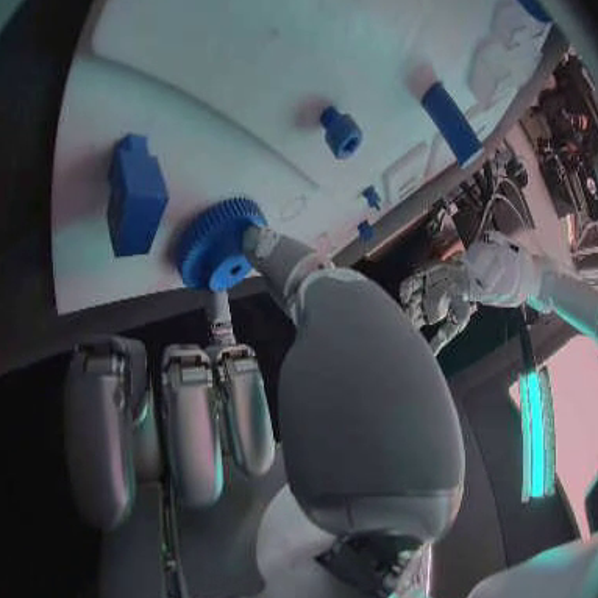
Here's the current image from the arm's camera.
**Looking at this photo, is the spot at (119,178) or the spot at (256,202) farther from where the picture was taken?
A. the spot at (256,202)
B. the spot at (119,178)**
A. the spot at (256,202)

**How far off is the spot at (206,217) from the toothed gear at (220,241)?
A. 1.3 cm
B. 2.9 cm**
A. 1.3 cm

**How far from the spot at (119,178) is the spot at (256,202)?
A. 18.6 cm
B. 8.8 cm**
B. 8.8 cm

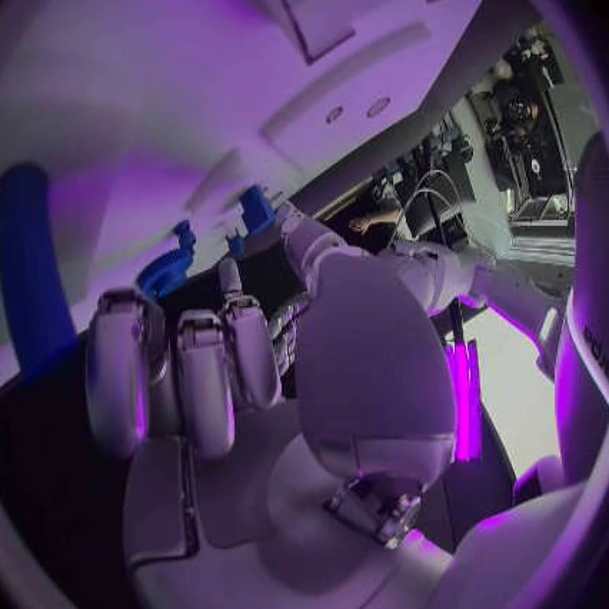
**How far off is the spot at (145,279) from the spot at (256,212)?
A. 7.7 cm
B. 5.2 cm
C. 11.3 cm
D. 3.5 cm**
C. 11.3 cm

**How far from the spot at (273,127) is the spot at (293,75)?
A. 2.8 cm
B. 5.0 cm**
A. 2.8 cm

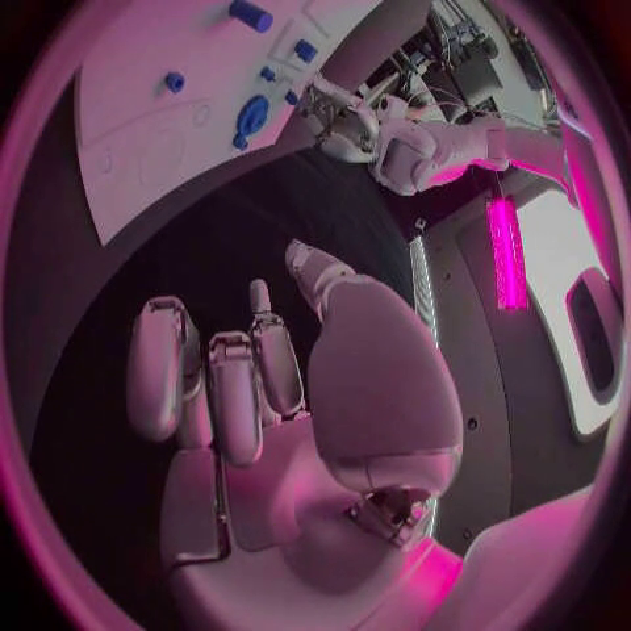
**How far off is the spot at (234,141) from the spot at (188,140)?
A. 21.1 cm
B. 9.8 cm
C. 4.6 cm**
B. 9.8 cm

